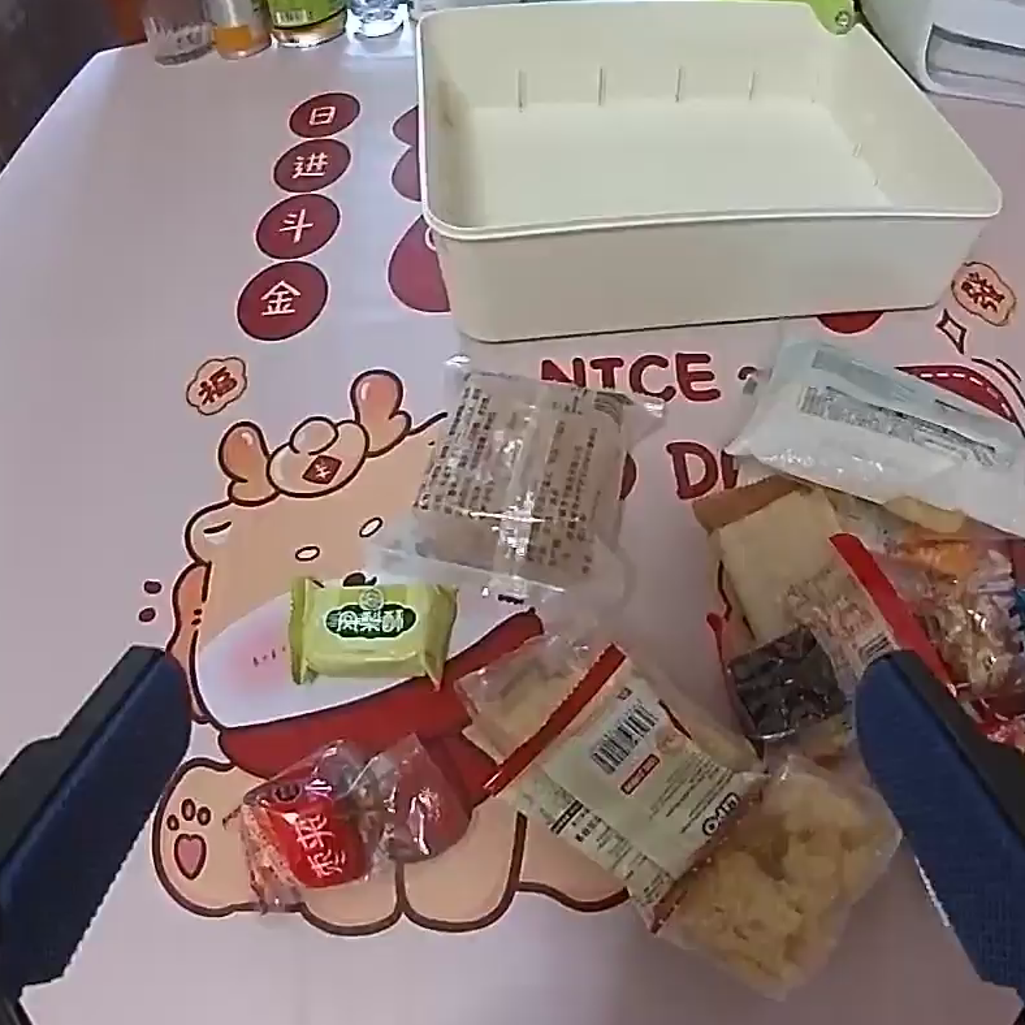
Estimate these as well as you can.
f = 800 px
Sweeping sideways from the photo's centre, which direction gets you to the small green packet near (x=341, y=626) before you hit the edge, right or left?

left

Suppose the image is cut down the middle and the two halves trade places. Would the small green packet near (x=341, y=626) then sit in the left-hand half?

no

